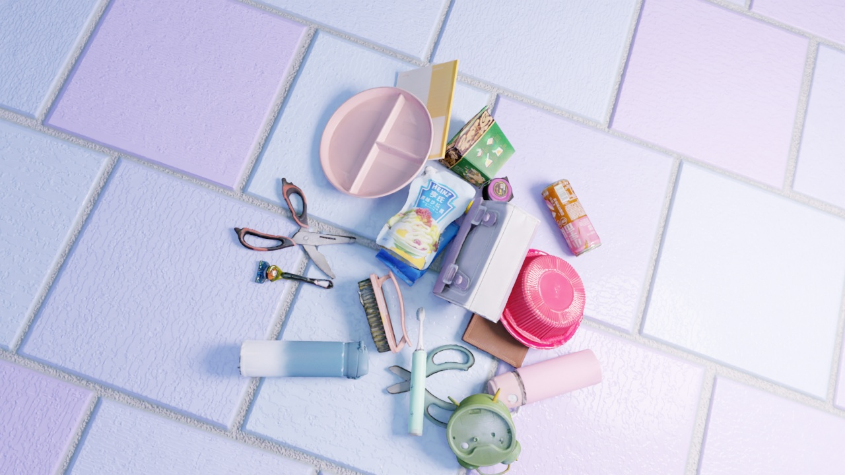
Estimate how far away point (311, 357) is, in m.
1.021
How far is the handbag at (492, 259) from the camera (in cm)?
107.9
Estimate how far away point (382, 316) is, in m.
1.058
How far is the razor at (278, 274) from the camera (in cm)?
111.0
